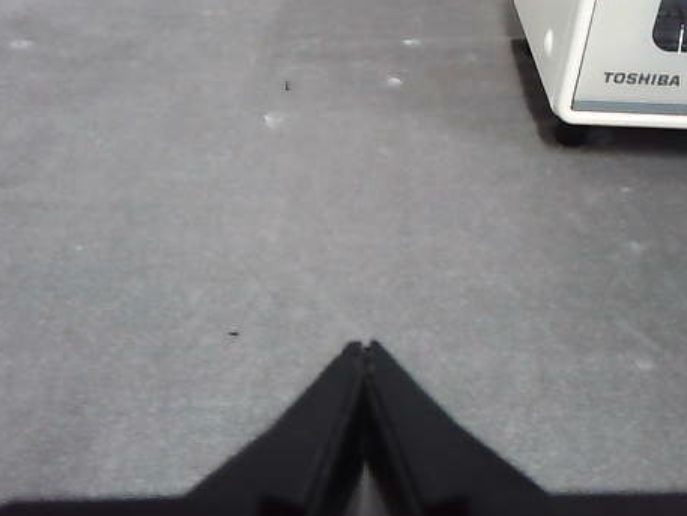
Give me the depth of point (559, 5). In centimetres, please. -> around 37.8 centimetres
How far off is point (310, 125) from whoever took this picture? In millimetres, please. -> around 421 millimetres
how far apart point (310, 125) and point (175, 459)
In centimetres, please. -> around 24.1 centimetres
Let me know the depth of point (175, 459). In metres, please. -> around 0.236 metres
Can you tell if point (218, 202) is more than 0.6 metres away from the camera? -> no
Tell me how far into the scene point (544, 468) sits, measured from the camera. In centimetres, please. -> around 23.3 centimetres
